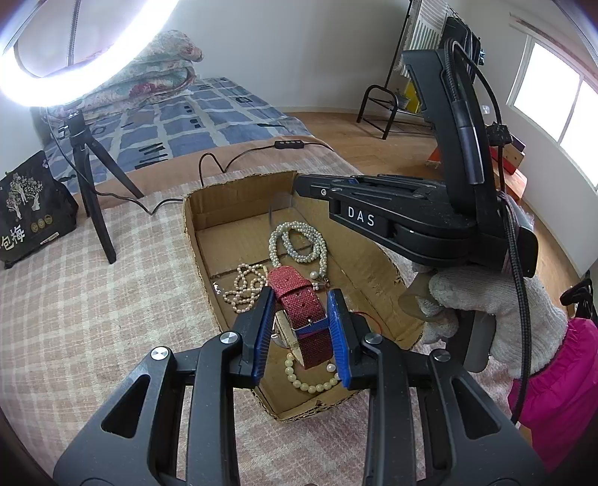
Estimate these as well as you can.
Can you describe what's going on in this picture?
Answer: A gripper holds a red-strapped item over an open box of beaded jewellery, while a gloved hand holds another gripper-like device nearby.
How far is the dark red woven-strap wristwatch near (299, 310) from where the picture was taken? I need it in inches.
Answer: 4.4 inches
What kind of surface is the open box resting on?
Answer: It rests on a pale checked cloth.
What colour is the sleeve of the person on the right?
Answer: Bright pink
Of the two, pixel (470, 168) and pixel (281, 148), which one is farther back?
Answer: Pixel (281, 148)
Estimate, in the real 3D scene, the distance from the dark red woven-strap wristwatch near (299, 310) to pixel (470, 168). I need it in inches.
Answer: 4.1 inches
